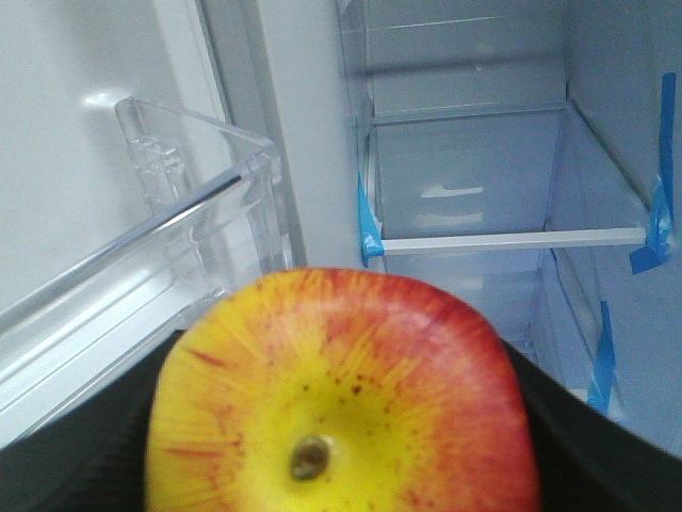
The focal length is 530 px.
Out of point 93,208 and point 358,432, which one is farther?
point 93,208

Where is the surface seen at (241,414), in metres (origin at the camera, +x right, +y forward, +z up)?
(-0.015, 0.077, -0.026)

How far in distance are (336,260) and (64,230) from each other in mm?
146

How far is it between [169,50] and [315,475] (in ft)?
0.710

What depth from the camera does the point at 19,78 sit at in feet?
0.721

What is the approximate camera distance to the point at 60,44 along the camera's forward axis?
227mm

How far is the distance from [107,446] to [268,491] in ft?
0.074

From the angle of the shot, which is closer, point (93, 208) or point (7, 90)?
point (7, 90)

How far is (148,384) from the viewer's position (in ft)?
0.287

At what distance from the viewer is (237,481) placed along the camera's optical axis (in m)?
0.069

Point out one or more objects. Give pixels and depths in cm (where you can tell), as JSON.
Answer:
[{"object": "clear shelf", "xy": [512, 242]}, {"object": "open fridge", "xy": [480, 139]}, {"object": "apple", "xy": [341, 395], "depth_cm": 8.2}]

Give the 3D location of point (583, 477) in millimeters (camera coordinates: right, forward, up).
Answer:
(30, 66, -30)

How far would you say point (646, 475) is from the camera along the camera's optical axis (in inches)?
2.64

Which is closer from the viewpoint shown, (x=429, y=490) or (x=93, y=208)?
(x=429, y=490)

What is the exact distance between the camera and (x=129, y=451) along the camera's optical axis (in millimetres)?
70

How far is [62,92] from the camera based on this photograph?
23.7 cm

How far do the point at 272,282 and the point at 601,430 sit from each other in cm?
5.7

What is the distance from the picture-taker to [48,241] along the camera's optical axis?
24.5 cm
